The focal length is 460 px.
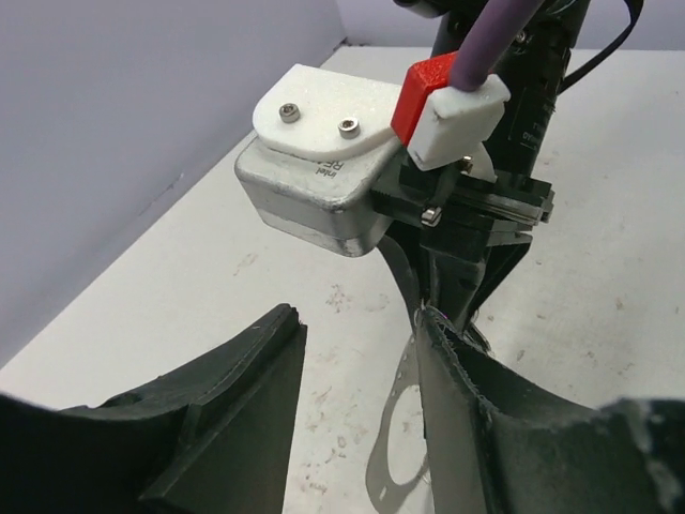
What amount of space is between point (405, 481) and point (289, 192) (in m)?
0.30

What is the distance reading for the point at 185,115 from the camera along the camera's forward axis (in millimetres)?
750

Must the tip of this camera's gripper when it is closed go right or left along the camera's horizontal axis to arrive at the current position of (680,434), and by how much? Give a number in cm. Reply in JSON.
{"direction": "right", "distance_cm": 1.8}

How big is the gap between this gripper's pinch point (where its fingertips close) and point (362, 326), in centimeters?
30.9

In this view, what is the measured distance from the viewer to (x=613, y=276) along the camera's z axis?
40.2 cm

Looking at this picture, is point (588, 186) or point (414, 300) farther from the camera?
point (588, 186)

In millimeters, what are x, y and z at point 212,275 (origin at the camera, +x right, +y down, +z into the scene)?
(-157, 23, 576)

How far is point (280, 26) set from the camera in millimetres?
845

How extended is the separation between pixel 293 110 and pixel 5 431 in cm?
10.5

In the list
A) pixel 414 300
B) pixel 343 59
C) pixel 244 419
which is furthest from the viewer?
pixel 343 59

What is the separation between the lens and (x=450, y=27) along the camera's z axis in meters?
0.18

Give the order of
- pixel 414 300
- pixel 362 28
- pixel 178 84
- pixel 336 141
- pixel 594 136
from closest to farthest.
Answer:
pixel 336 141, pixel 414 300, pixel 594 136, pixel 178 84, pixel 362 28

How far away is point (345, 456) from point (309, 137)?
0.32 meters

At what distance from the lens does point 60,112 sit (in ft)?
2.00

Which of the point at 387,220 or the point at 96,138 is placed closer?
the point at 387,220

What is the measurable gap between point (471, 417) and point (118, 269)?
0.66 m

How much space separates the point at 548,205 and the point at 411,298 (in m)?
0.09

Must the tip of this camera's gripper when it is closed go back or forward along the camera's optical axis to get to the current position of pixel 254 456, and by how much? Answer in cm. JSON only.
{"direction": "back", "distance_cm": 5.5}

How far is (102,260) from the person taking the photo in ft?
2.21

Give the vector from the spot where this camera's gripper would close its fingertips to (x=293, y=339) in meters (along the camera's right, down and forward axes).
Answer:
(-0.018, 0.005, -0.017)

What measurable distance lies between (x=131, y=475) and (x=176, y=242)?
62.7 cm

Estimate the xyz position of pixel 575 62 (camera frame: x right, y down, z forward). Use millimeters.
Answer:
(334, -278, 641)

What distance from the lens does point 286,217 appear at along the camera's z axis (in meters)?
0.13

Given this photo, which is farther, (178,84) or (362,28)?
(362,28)

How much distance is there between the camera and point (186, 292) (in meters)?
0.57

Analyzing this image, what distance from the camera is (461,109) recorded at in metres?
0.10

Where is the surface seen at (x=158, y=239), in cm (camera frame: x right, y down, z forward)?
(-25.5, -2.4, 66.4)
